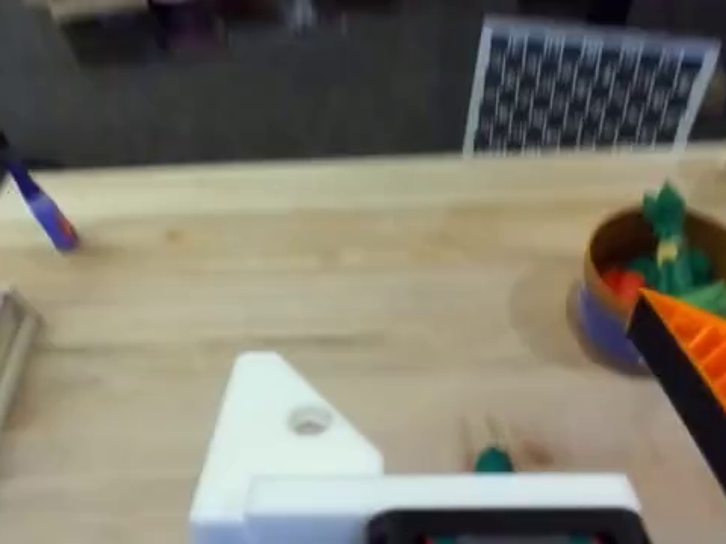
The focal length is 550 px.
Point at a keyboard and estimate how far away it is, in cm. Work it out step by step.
Pixel: (584, 88)
Opposite edges: (473, 85), (700, 103)
Size in pixels = √((700 - 473)² + (103 - 85)²) = 228 px
True size ≈ 63.3 cm
Depth = focal length × true size / size in pixels = 550 × 63.3 / 228 = 152.7 cm
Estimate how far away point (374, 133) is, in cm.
233.5
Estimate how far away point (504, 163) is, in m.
0.69
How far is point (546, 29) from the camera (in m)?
1.57
